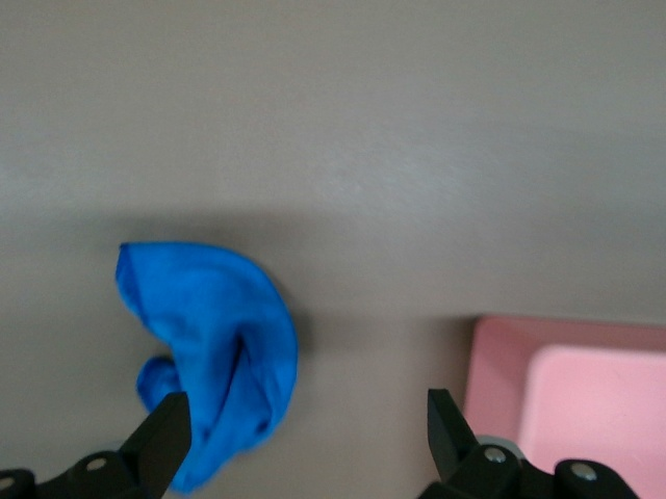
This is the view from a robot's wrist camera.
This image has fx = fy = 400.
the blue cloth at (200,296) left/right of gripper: Left
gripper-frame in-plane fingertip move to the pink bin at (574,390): Right 18 centimeters; down 5 centimeters
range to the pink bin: 29 centimeters
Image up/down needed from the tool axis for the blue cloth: Up
